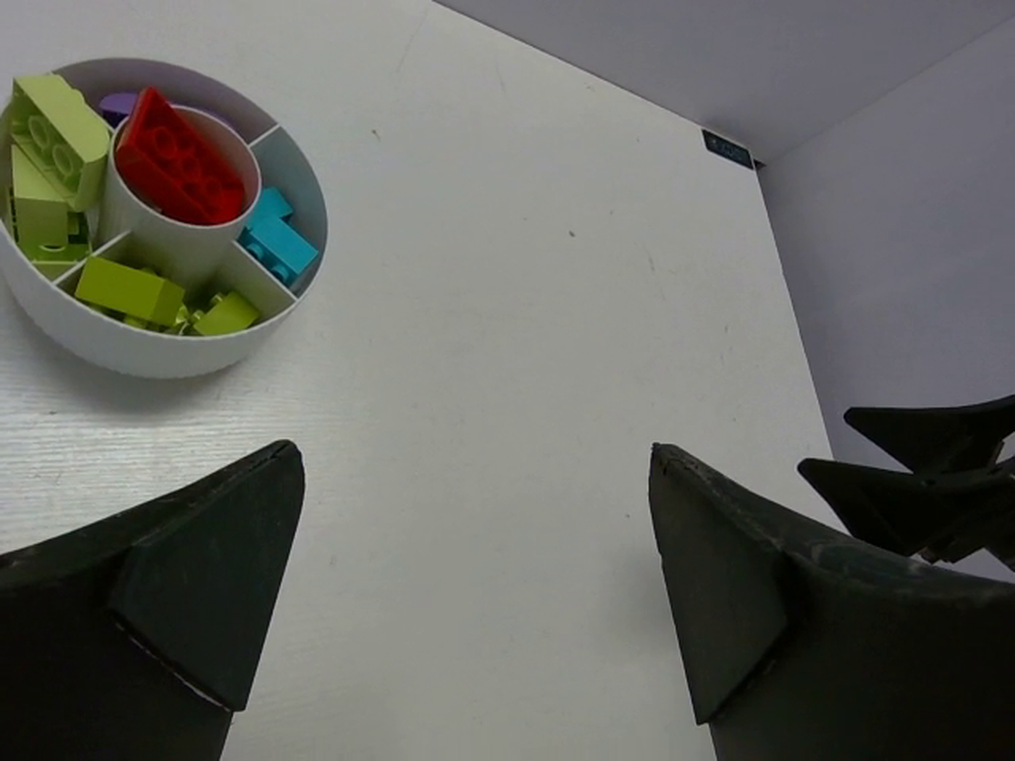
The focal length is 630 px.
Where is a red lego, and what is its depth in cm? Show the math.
Location: (167, 162)
Endpoints: (128, 123), (224, 222)
Size in the image = sqrt((224 - 128)^2 + (222 - 123)^2) = 138 px
Physical size: about 5.7 cm
Depth = focal length * physical size / size in the image = 630 * 5.7 / 138 = 26.0 cm
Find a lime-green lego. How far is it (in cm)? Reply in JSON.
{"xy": [65, 138], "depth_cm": 25.7}
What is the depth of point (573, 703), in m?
0.46
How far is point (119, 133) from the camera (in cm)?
26.8
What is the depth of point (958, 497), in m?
0.34
